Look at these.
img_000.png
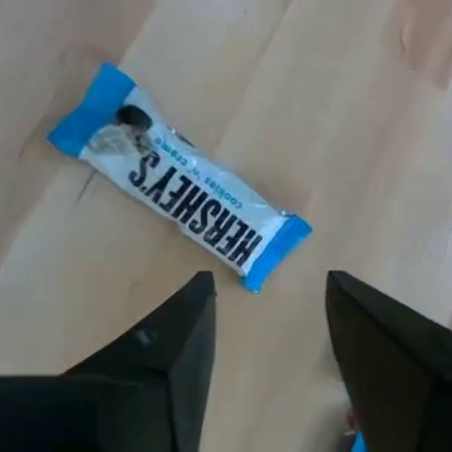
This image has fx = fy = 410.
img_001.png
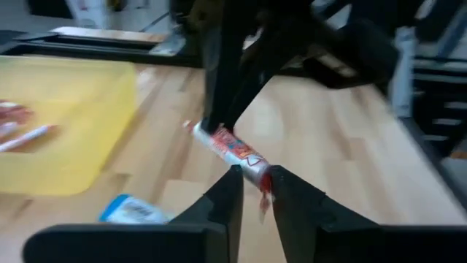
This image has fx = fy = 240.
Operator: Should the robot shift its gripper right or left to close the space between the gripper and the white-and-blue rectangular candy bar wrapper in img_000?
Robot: Left
